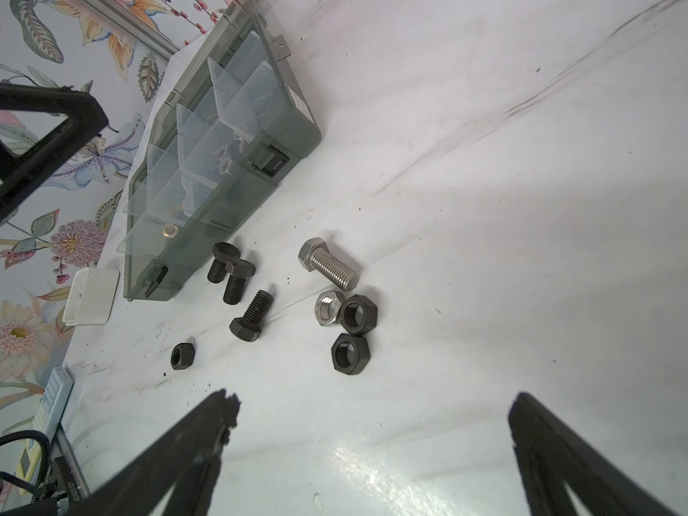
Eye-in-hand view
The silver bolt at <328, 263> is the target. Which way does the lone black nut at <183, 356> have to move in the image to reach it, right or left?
right

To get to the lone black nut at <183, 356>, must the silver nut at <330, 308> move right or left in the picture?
left

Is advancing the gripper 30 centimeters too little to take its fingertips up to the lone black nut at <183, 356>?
no

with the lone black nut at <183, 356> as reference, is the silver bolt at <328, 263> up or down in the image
up

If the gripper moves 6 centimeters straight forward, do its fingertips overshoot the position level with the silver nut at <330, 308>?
no

